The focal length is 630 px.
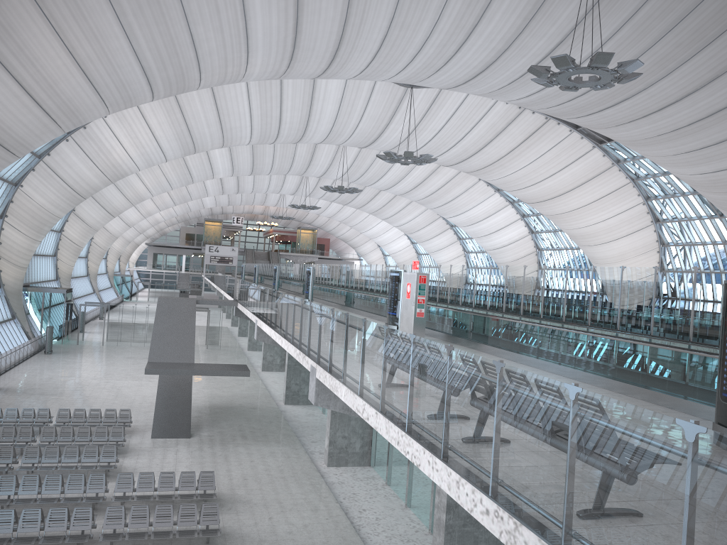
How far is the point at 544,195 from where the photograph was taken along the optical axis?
170 feet

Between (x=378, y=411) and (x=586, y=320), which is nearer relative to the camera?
(x=378, y=411)

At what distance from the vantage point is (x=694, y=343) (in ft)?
34.8

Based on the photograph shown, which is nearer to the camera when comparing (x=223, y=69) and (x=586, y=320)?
(x=586, y=320)

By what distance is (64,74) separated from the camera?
23372mm

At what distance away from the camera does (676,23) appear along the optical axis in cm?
2682

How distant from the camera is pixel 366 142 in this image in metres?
49.1

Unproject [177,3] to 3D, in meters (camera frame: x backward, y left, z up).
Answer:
(-22.66, 6.68, 9.67)

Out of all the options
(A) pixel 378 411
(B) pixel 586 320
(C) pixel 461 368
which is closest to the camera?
(C) pixel 461 368

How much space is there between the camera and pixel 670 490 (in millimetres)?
3115

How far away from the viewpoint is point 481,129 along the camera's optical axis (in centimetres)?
4568

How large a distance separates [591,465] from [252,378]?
35239 mm

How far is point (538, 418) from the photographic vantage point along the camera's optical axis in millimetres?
4294

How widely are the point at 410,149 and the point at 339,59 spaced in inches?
854

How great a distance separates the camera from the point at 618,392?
1039cm

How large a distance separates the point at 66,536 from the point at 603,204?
4589 cm

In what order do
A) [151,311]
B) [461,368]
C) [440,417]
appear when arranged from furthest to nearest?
[151,311]
[440,417]
[461,368]

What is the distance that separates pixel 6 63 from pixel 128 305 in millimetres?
30672

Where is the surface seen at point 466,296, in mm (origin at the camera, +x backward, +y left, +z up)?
(-20015, -3284, -756)

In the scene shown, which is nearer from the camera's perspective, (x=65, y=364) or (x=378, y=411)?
(x=378, y=411)

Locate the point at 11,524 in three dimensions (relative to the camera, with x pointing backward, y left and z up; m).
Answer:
(-13.90, 7.78, -5.57)

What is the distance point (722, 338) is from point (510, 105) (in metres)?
38.7

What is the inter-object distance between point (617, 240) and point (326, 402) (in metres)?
46.7
